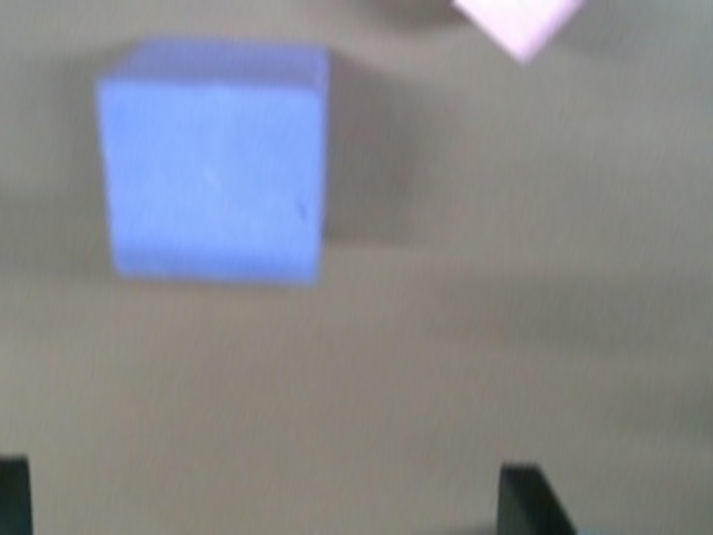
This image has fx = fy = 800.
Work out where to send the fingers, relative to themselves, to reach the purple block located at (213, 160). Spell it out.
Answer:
one inch to the left, three inches up, two inches forward
